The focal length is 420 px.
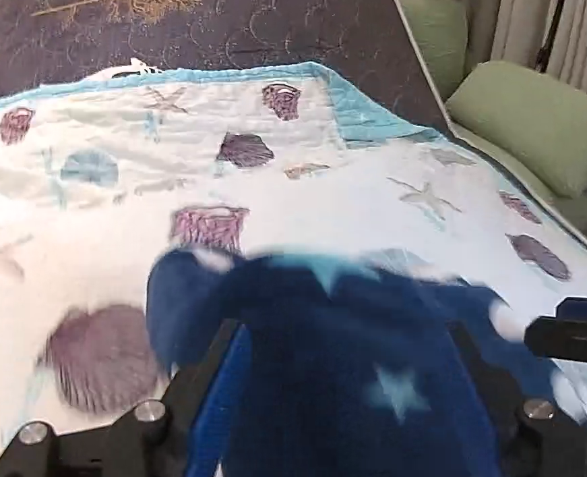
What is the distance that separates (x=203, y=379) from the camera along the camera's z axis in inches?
3.56

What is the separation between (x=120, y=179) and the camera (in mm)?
646

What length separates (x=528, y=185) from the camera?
77.0cm

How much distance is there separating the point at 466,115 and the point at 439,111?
0.460 ft

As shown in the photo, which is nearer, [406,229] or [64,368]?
[64,368]

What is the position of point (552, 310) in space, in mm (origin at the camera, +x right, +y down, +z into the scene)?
(286, 83, 394)

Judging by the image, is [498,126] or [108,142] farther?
[498,126]

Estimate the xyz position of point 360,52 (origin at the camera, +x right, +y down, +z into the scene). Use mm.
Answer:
(162, -472, 969)

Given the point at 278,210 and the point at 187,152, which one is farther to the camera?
the point at 187,152

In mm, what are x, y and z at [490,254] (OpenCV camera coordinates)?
(247, 20, 480)

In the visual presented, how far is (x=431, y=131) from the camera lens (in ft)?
2.964

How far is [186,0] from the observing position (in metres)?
0.874

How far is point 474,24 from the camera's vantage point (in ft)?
3.958

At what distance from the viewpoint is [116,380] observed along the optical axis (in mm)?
274

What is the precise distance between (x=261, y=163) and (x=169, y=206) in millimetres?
293

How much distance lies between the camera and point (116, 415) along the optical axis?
9.86 inches

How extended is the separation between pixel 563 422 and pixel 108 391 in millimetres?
287

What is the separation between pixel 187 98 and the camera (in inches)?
29.89

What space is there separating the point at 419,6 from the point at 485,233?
89.0 centimetres

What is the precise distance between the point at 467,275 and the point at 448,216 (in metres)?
0.145

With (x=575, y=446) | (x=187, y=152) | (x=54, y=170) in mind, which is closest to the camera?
(x=575, y=446)

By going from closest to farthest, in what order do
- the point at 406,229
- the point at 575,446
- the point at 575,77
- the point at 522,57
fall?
1. the point at 575,446
2. the point at 406,229
3. the point at 575,77
4. the point at 522,57

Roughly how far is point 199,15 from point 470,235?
791mm
